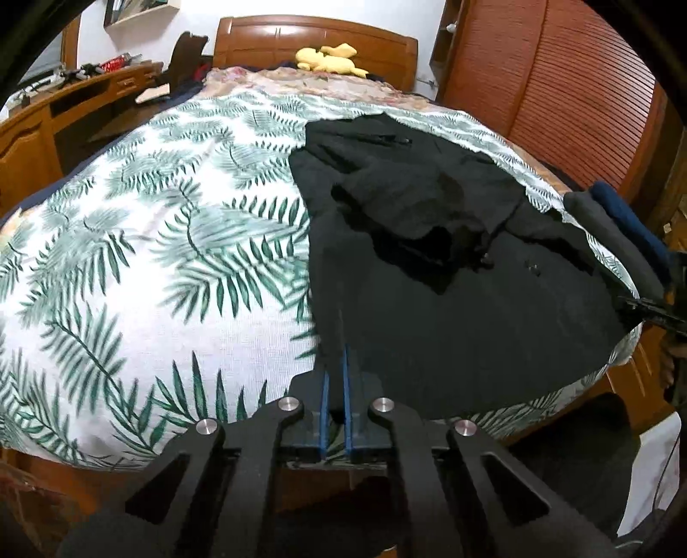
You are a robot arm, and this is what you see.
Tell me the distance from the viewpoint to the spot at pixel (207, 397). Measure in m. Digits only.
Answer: 0.109
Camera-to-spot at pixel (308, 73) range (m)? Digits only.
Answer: 1.139
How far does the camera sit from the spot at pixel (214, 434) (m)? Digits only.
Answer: 0.062
